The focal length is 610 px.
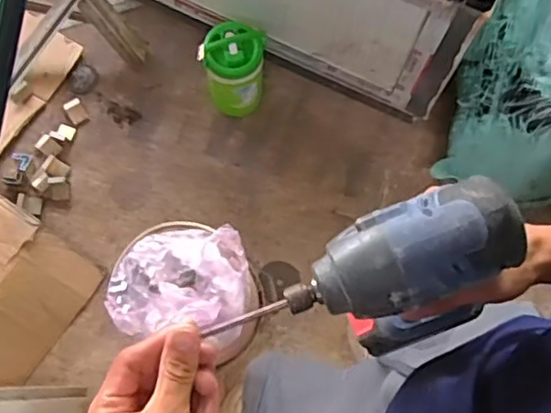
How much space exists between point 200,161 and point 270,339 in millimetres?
472

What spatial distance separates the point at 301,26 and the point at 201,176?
1.411ft

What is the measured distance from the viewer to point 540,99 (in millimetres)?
1287

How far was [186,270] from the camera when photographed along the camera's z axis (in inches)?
43.86

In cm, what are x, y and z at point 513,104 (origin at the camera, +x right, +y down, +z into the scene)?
(50.4, -21.5, 131.0)

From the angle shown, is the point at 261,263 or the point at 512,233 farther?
the point at 261,263

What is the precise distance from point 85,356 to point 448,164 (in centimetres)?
95.0

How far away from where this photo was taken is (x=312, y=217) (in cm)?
147.1

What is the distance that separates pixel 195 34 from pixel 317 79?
347 millimetres

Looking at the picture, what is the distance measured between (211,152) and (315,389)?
0.889 m

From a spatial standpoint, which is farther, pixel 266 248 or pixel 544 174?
pixel 266 248

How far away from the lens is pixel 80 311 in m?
1.442

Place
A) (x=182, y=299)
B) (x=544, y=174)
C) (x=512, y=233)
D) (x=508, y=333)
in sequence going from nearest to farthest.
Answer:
(x=512, y=233) < (x=508, y=333) < (x=182, y=299) < (x=544, y=174)

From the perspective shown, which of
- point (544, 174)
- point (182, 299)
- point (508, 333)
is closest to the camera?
point (508, 333)

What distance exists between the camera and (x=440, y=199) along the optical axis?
1.216 ft

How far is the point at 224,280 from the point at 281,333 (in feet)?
1.170

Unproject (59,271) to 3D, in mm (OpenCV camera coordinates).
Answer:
(-505, 153, 1416)

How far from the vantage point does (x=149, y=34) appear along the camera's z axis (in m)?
1.579

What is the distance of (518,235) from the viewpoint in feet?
1.186

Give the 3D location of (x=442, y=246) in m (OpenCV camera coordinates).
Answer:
(0.096, 0.023, 0.354)

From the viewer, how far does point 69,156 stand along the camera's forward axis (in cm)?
151.4

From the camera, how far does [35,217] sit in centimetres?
140.5
